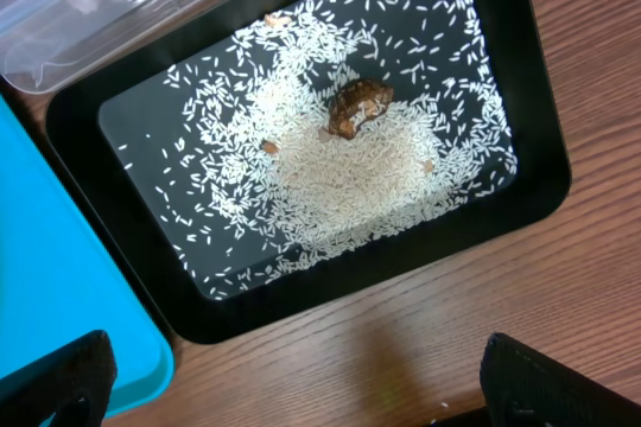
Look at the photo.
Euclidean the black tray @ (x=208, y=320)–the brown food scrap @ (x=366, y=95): 19.4 centimeters.
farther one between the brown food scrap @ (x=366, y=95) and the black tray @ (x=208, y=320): The black tray.
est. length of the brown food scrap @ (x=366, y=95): 4.2 centimeters.
